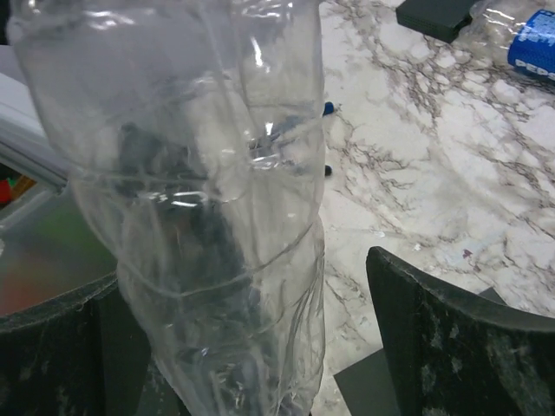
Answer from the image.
How much does the wrist need to advance for the fingertips to be even with the bottle at pixel [512, 32]? Use a full sentence. In the gripper's forward direction, the gap from the tips to the bottle at pixel [512, 32] measures 0.314 metres.
Operator question: is the bottle at pixel [512, 32] on the right of the gripper? Return a boolean. True
